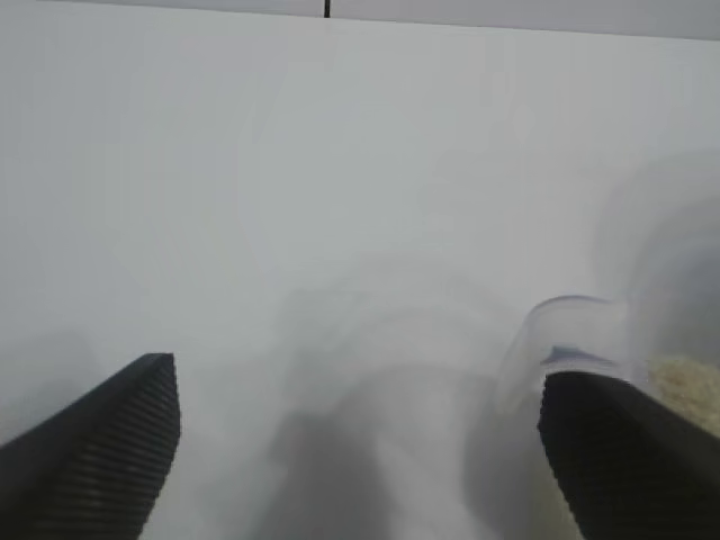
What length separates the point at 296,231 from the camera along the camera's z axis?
0.25m

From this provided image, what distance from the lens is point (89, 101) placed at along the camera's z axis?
0.29 meters

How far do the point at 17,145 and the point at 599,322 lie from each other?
0.26 metres

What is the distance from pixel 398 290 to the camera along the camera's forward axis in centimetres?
23.1

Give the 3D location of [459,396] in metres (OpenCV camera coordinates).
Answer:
(0.030, 0.047, 0.203)

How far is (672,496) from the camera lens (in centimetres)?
7.9

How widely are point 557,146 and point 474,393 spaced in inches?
6.09

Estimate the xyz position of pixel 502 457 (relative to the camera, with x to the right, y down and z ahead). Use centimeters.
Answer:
(4.2, 6.4, 19.1)

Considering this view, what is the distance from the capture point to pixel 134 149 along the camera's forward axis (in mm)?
271

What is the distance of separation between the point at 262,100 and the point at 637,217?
0.19 metres

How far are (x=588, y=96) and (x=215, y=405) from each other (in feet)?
0.88

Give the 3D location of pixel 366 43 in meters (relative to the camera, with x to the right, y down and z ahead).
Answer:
(-0.005, -0.131, 0.354)

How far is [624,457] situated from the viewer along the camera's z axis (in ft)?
0.30

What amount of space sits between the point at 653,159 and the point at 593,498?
0.798ft

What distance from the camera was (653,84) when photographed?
0.35 m

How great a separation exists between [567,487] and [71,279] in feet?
0.62

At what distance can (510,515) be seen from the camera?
17.9 cm

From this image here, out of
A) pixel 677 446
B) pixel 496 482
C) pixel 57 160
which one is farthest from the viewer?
pixel 57 160

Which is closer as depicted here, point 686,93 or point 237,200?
point 237,200

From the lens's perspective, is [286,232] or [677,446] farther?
[286,232]

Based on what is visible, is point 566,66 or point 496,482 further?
point 566,66

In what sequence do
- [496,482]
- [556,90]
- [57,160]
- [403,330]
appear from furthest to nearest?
1. [556,90]
2. [57,160]
3. [403,330]
4. [496,482]

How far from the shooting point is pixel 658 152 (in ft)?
1.00
